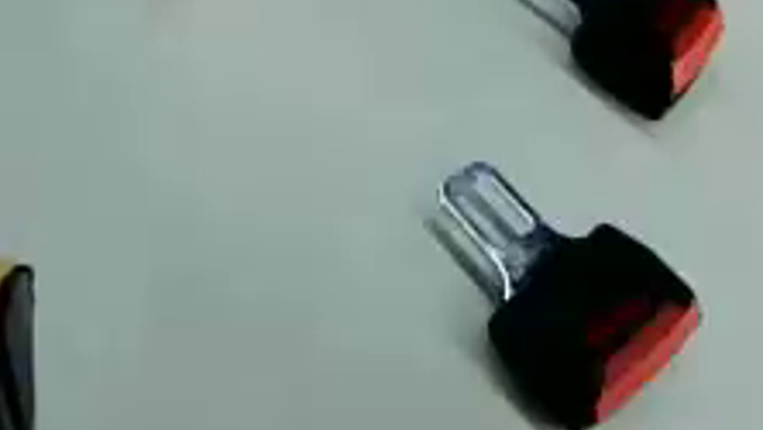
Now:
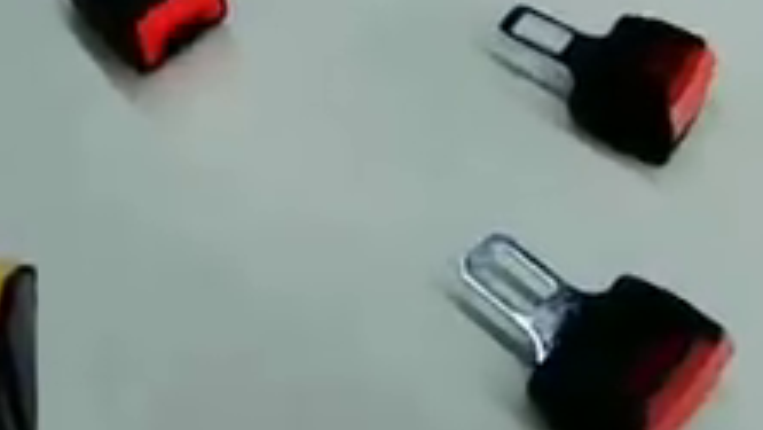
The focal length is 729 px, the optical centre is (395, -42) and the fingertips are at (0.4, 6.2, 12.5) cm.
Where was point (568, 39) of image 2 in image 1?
out of view
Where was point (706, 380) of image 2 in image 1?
[671, 343]
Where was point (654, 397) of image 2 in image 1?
[617, 354]
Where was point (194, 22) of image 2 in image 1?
out of view
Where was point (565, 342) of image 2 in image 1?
[534, 283]
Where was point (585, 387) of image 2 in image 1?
[549, 334]
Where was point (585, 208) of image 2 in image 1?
[575, 150]
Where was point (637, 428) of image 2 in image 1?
[595, 384]
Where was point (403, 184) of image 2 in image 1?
[395, 99]
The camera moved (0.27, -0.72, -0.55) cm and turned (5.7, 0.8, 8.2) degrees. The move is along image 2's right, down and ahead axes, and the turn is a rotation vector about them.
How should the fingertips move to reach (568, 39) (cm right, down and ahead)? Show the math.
Same point in image 1: out of view, so can't triangulate
Depth by eye ~ 29.2 cm
Right of the camera ~ 7.1 cm
Down from the camera ~ 3.3 cm
Offset = (right, down, depth) - fingertips = (7.1, 3.3, 29.2) - (0.4, 6.2, 12.5) = (6.7, -2.9, 16.7) cm
Would closing now pinch that exact spot? no
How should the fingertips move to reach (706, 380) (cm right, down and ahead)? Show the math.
Same point in image 1: (671, 343)
Lens distortion: too large to triangulate
Depth by eye ~ 16.4 cm
Right of the camera ~ 8.6 cm
Down from the camera ~ 11.7 cm
Offset = (right, down, depth) - fingertips = (8.6, 11.7, 16.4) - (0.4, 6.2, 12.5) = (8.2, 5.5, 3.9) cm
Would closing now pinch that exact spot? no
